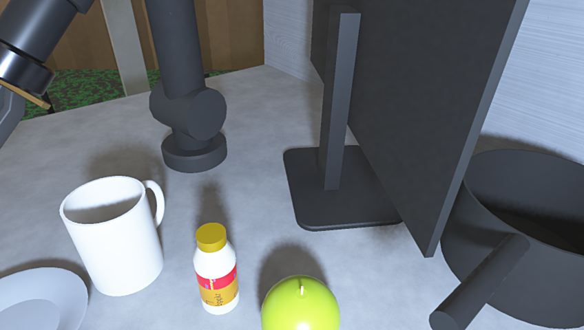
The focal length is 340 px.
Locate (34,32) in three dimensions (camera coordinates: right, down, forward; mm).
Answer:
(-268, -138, 358)

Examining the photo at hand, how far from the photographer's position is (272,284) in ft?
1.389

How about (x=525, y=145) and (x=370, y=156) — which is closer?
(x=370, y=156)

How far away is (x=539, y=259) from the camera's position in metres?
0.343

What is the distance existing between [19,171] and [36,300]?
0.315 metres

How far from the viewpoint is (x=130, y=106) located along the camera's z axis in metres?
0.832

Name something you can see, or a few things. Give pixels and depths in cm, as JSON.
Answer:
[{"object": "monitor", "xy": [399, 110], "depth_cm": 33.1}, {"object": "mug", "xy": [120, 240], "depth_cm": 36.5}, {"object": "bottle", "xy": [215, 269], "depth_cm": 34.8}]

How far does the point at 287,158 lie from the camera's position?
0.640m

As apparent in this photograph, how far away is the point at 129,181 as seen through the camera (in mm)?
409

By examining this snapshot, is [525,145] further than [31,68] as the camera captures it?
Yes

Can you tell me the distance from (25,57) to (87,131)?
0.410 meters

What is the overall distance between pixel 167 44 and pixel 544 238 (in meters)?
0.612

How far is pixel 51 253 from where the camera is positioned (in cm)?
45.6

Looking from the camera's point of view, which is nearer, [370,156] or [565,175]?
[370,156]

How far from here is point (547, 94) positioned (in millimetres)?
547

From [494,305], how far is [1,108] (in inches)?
23.30

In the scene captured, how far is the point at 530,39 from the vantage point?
53.9 centimetres

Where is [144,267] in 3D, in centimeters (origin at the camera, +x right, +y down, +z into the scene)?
(-17.3, 12.1, 40.4)
